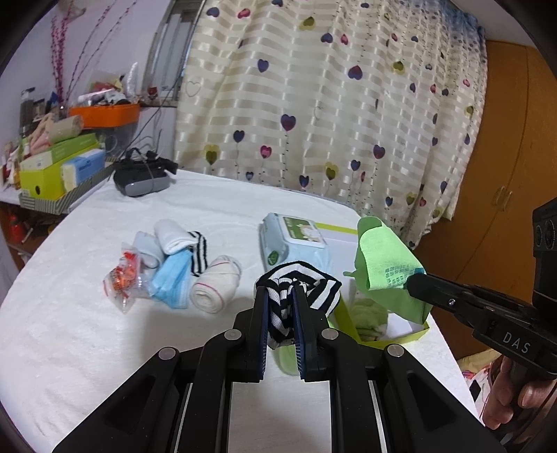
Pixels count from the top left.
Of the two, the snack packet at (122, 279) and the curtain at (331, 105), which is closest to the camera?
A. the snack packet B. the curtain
A
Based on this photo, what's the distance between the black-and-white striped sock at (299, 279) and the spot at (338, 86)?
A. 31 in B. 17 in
A
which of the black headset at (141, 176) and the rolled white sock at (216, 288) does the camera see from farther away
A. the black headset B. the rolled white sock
A
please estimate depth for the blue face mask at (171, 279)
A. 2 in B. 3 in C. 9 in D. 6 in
C
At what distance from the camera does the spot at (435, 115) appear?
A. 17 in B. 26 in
B
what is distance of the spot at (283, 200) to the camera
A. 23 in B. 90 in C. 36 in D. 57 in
A
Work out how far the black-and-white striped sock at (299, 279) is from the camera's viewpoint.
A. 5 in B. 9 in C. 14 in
A
